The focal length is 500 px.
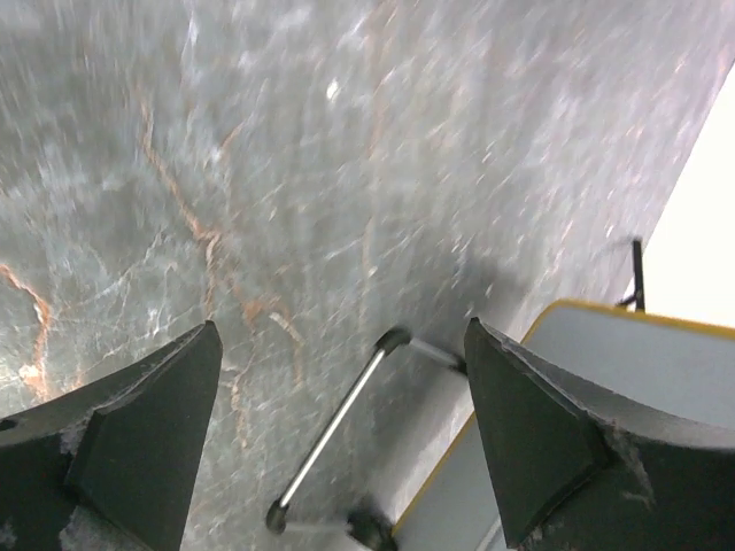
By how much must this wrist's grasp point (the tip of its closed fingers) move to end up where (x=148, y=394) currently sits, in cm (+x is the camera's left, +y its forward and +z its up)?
(3.4, -5.8, -0.5)

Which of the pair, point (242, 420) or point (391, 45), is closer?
point (391, 45)

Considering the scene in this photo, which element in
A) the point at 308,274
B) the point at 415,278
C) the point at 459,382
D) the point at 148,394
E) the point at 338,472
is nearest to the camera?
the point at 148,394

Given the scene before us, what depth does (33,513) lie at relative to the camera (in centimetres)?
6.0

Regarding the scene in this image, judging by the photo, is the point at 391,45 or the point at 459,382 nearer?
the point at 391,45

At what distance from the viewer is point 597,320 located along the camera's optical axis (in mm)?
353

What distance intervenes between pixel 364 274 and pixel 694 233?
52.0 cm

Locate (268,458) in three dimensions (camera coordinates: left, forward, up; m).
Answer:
(0.060, 0.294, -0.110)

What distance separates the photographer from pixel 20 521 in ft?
0.192

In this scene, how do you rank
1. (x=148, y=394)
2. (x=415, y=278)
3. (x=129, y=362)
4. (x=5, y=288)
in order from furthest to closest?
(x=415, y=278) > (x=129, y=362) > (x=5, y=288) > (x=148, y=394)

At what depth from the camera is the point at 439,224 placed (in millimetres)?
307

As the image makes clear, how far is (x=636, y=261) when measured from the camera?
56.9 centimetres

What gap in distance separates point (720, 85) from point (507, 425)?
610 millimetres

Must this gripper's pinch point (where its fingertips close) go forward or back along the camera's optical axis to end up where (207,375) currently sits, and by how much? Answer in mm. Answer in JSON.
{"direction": "back", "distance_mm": 22}

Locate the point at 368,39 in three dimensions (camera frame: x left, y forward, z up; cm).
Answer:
(0.0, 21.4, 10.2)

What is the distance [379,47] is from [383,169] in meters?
0.058

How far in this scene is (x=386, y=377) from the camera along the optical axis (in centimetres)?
34.3

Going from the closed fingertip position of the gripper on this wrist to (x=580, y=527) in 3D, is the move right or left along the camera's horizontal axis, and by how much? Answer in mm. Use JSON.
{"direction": "right", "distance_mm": 40}

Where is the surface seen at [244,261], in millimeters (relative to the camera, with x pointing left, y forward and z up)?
(55, 220, 6)

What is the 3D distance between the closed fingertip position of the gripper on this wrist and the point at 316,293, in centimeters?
11.3

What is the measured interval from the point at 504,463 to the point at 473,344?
1.40 inches

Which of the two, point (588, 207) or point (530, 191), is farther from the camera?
point (588, 207)

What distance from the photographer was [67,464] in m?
0.065

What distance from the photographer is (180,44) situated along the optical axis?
0.537 ft

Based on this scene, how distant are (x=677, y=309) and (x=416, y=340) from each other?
1.500 ft

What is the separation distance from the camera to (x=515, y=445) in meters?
0.105

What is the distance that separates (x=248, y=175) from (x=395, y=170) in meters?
0.088
